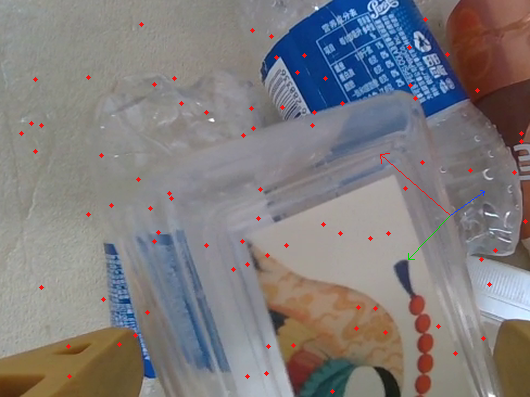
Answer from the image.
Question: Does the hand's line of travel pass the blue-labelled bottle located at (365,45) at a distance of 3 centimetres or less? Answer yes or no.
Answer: No.

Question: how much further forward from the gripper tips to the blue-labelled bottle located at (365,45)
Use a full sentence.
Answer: Looking down the gripper's axis, the fingertips are behind the blue-labelled bottle located at (365,45) by 5.3 centimetres.

